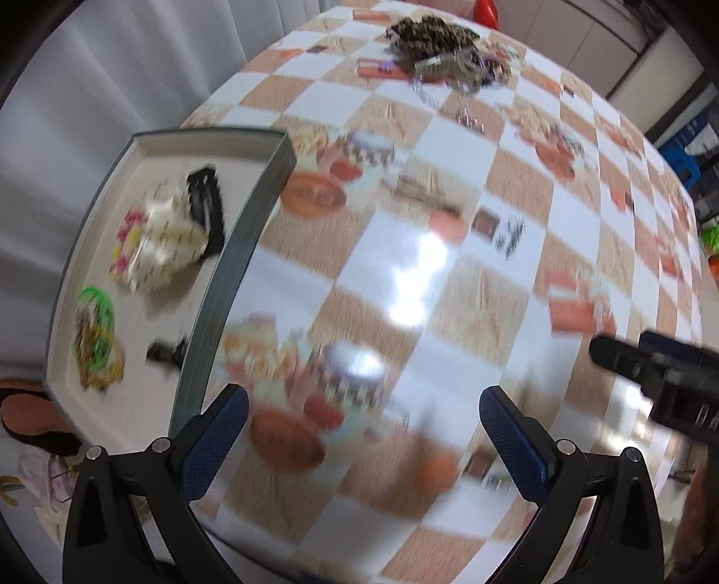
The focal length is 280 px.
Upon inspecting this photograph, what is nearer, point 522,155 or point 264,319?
point 264,319

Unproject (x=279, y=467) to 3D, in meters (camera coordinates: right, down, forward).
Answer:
(-0.056, 0.109, 0.160)

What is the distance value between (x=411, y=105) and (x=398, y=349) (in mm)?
229

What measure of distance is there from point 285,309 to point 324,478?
0.118 meters

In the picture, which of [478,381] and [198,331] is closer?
[198,331]

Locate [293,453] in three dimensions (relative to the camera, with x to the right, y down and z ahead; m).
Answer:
(-0.045, 0.097, 0.162)

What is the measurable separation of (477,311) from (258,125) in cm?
25.6

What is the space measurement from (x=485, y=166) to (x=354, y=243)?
13.9 cm

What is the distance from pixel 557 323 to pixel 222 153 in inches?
12.60

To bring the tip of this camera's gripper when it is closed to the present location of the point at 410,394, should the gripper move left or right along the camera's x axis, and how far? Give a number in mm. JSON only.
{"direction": "right", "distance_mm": 32}

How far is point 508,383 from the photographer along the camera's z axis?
0.173 metres

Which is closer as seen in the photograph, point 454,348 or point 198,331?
point 198,331

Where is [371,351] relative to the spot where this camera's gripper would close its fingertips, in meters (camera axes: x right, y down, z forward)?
(0.006, -0.006, 0.047)

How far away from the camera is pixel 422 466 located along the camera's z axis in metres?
0.161

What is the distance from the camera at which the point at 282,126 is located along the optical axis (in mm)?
211

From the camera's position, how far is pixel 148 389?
0.165 meters

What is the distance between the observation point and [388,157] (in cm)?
20.3

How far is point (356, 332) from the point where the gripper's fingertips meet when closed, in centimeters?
5.2

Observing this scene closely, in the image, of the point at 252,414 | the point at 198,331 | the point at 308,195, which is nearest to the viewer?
the point at 198,331

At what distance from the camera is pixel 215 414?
79 millimetres

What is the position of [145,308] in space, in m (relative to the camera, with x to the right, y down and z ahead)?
(-0.176, 0.001, 0.176)

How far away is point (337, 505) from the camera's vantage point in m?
0.155

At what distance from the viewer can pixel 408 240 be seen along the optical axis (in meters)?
0.190

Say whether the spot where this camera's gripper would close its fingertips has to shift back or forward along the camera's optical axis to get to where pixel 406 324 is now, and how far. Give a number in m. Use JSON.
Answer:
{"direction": "forward", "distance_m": 0.050}

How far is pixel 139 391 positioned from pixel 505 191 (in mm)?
348

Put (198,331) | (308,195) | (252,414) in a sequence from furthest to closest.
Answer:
(308,195) → (252,414) → (198,331)

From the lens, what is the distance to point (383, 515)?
0.153m
